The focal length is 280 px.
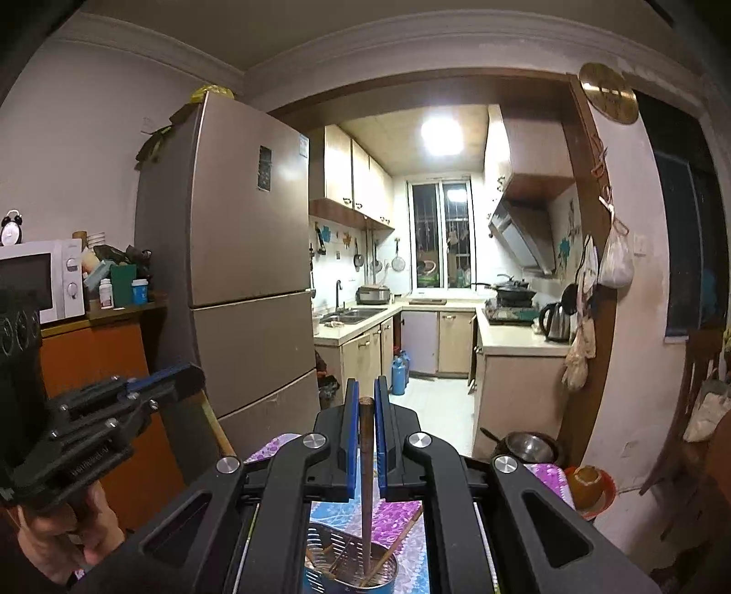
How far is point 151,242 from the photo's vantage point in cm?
80.3

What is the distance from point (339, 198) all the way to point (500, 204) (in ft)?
3.786

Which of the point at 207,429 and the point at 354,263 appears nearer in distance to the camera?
the point at 207,429

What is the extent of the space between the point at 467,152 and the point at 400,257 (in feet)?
4.819

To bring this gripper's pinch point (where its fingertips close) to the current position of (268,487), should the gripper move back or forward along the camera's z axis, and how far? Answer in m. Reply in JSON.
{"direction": "back", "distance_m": 0.070}

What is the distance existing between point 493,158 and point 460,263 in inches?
64.17

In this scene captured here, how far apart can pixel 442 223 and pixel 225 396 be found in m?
3.068

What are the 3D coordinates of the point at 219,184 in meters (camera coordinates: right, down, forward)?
(-0.435, -0.384, 0.708)

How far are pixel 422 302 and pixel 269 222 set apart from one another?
236.0 cm

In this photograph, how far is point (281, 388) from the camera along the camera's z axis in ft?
3.317

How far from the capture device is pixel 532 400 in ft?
4.100

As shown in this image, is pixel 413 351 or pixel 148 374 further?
pixel 413 351

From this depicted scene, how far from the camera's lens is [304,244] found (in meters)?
1.121

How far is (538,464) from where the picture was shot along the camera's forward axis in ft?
1.674

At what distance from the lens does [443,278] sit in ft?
10.811

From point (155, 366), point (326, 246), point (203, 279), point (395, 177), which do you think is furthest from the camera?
point (395, 177)

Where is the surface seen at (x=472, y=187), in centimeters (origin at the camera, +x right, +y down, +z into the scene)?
(127.7, -146.6, 292.7)

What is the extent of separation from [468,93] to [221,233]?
129.2cm

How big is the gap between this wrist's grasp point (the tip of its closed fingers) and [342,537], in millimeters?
298

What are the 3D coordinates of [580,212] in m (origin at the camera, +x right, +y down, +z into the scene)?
(1.125, -0.518, 1.080)

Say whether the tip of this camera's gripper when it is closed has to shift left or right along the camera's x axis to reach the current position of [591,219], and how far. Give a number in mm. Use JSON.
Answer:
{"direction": "right", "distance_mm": 1022}

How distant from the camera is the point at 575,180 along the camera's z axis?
0.992 m

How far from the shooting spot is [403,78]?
0.977 m

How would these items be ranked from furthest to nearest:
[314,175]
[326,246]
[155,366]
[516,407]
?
1. [326,246]
2. [314,175]
3. [516,407]
4. [155,366]

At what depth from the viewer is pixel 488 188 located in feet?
8.005

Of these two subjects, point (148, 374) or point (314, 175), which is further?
point (314, 175)

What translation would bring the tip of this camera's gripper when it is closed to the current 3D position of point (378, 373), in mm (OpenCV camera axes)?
(116, 459, 2113)
